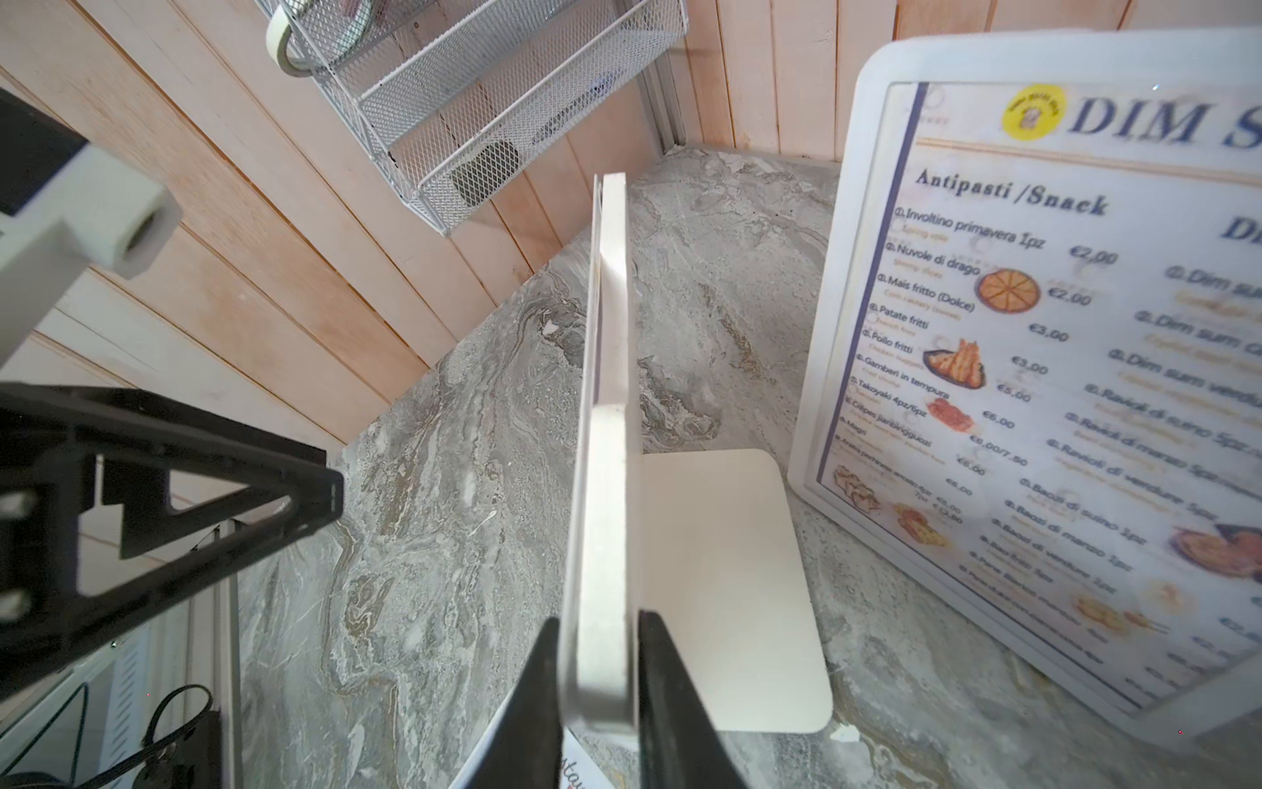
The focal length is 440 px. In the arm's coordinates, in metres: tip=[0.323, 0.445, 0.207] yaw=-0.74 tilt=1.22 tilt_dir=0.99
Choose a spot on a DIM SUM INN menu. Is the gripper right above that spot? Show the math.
DIM SUM INN menu: at (1045, 439)
Where the gripper would land: (608, 640)
Offset right in the image ≈ 0.135 m
Offset up in the image ≈ 0.067 m
Image right, in the arm's axes = (cos(yaw), sin(yaw)) = (cos(-0.74), sin(-0.74)) = (0.738, -0.674)
Image up, in the arm's axes = (-sin(yaw), cos(yaw)) = (0.674, 0.738)
Move = offset right * image right + offset up * image up = 0.135 * (0.738, -0.674) + 0.067 * (0.674, 0.738) = (0.145, -0.042) m
Target = tip + move = (0.323, 0.445) + (0.145, -0.042) = (0.468, 0.403) m
Distance to move = sqrt(0.145^2 + (-0.042)^2) = 0.151 m
Lined up (within 0.02 m)? 0.151 >= 0.02, so no
